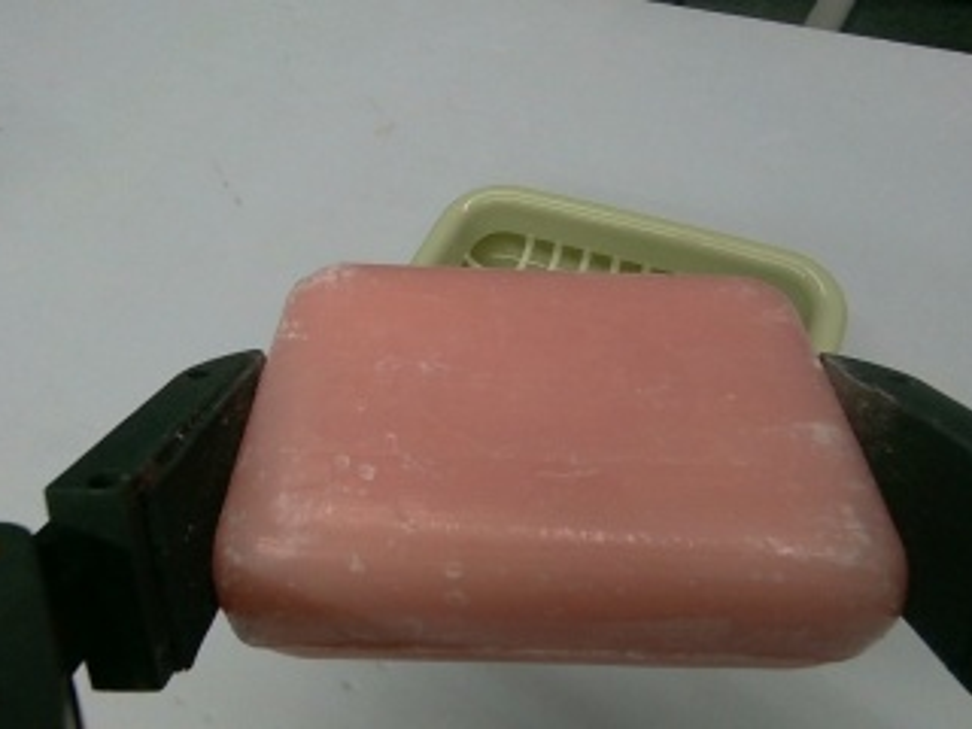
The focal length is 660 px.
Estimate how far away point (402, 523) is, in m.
0.07
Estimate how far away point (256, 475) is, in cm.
7.3
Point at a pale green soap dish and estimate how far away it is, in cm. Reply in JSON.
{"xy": [517, 229], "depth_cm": 21.7}
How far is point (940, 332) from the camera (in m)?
0.20
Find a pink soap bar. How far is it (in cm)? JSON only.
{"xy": [551, 478], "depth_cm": 7.2}
